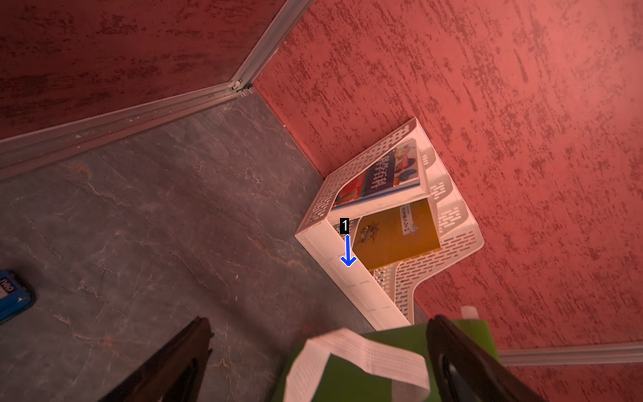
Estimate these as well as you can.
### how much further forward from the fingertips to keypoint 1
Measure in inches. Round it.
About 12 inches.

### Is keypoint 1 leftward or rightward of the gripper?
Right.

